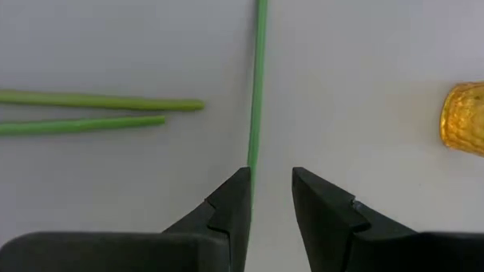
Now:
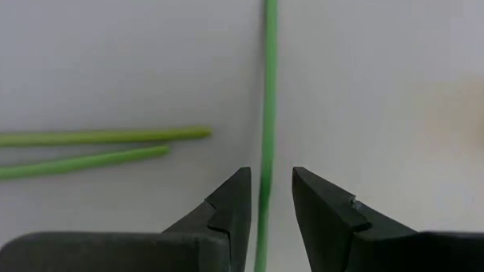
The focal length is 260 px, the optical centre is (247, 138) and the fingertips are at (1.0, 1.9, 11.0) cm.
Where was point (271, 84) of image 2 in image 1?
[259, 70]
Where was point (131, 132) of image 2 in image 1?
[131, 100]
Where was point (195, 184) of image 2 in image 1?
[186, 155]
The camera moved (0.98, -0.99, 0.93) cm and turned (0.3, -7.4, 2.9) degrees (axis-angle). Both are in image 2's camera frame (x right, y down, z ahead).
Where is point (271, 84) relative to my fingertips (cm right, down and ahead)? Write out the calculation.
Match in image 1: (259, 70)
Lens distortion: small
Corrected for the turn = (259, 70) rotated by (-0.3, 7.4, -2.9) degrees = (289, 69)
Disparity in x = 289 - 271 = 18 px
Pixels from centre = 289 - 247 = 42 px
Depth = (focal length * move right - pixels from centre * move ahead) / disparity = (260 * 0.98 - 42 * 0.93) / 18 = (254.8 - 39.06) / 18 = 215.74 / 18 = 12.0 cm
Right of the camera = (x - centre x) * depth / focal length = (271 - 247) * 12.0 / 260 = 1.1 cm
Down from the camera = (y - centre y) * depth / focal length = (84 - 138) * 12.0 / 260 = -2.5 cm
Offset = (right, down, depth) - fingertips = (1.1, -2.5, 12.0) - (1.0, 1.9, 11.0) = (0.1, -4.4, 1.0) cm
Would closing now pinch that exact spot? no
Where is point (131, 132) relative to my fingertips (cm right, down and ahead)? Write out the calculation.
Match in image 1: (131, 100)
Lens distortion: small
Corrected for the turn = (131, 100) rotated by (-0.3, 7.4, -2.9) degrees = (168, 108)
Disparity in x = 168 - 131 = 37 px
Pixels from centre = 168 - 247 = -79 px
Depth = (focal length * move right - pixels from centre * move ahead) / disparity = (260 * 0.98 - (-79) * 0.93) / 37 = (254.8 - (-73.47)) / 37 = 328.27 / 37 = 8.9 cm
Right of the camera = (x - centre x) * depth / focal length = (131 - 247) * 8.9 / 260 = -4.0 cm
Down from the camera = (y - centre y) * depth / focal length = (132 - 138) * 8.9 / 260 = -0.2 cm
Offset = (right, down, depth) - fingertips = (-4.0, -0.2, 8.9) - (1.0, 1.9, 11.0) = (-5.0, -2.1, -2.1) cm
Would closing now pinch that exact spot? no
